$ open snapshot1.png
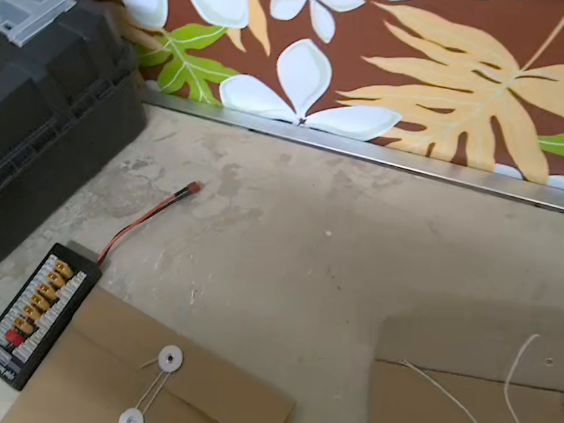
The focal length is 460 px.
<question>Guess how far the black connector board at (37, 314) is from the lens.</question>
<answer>17.5 inches.</answer>
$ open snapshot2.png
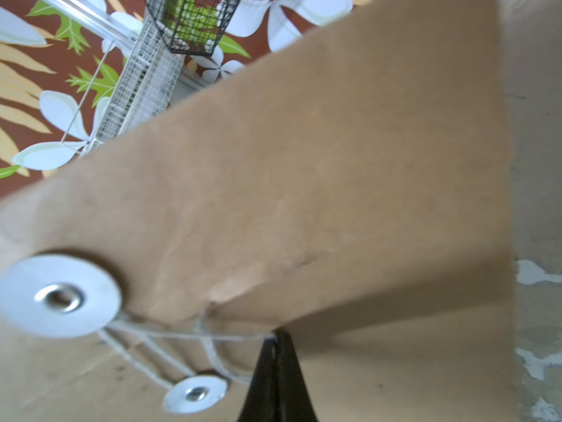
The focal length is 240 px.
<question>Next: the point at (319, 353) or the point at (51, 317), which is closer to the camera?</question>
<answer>The point at (51, 317).</answer>
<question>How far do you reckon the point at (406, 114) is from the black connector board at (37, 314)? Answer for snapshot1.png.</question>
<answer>17.5 inches.</answer>
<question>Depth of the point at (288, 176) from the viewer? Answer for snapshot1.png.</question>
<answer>21.8 inches.</answer>
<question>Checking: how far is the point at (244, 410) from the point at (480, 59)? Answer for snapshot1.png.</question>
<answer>14.1 inches.</answer>
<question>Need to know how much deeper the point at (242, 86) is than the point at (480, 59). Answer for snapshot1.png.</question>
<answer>5.3 inches.</answer>
